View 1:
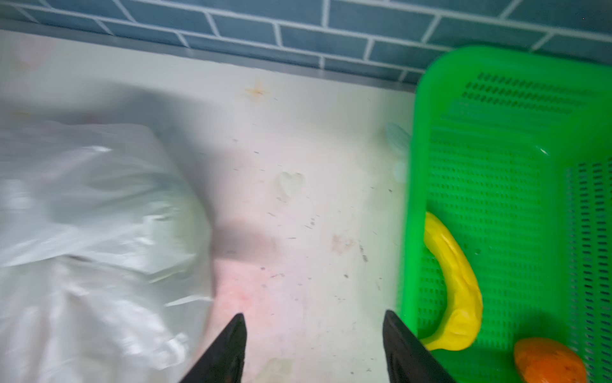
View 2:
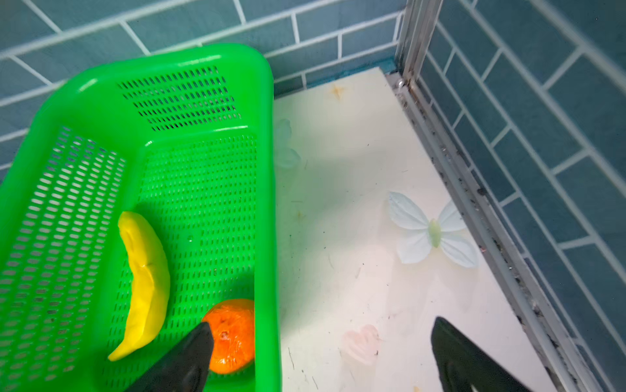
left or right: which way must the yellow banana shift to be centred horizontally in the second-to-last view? left
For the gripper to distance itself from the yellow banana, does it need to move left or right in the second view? right
